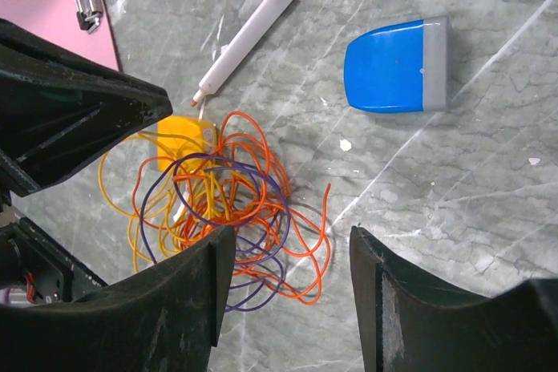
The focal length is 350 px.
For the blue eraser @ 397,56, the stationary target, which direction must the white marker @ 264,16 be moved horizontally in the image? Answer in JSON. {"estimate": "right"}
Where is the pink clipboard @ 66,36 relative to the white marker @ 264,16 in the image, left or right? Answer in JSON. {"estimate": "left"}
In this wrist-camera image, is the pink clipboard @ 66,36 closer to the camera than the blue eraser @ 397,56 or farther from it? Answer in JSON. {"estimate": "farther"}
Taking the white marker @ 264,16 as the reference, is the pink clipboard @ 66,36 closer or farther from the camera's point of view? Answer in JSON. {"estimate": "farther"}
